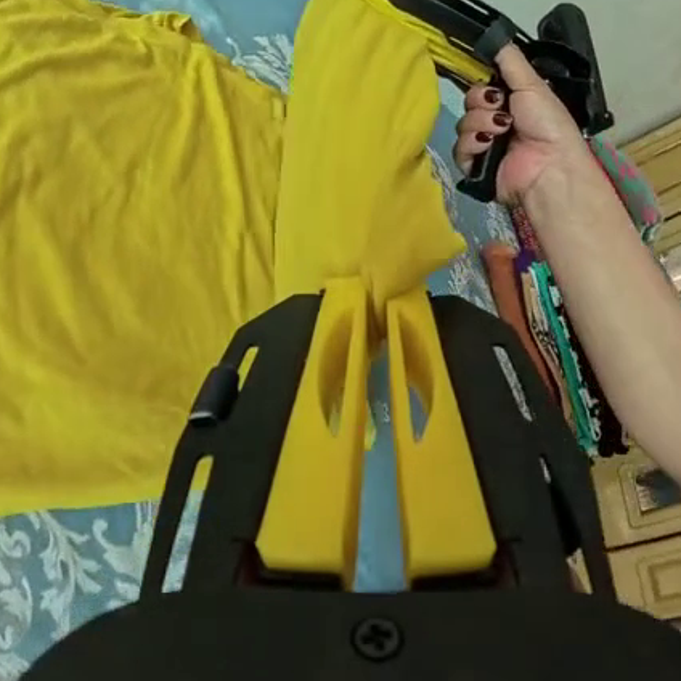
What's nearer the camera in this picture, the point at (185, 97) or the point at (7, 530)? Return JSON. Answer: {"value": "point at (7, 530)"}
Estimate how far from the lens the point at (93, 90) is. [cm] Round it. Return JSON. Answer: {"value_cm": 34}
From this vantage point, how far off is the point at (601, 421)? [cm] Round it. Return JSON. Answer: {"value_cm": 92}
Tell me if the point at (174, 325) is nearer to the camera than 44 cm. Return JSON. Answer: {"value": true}
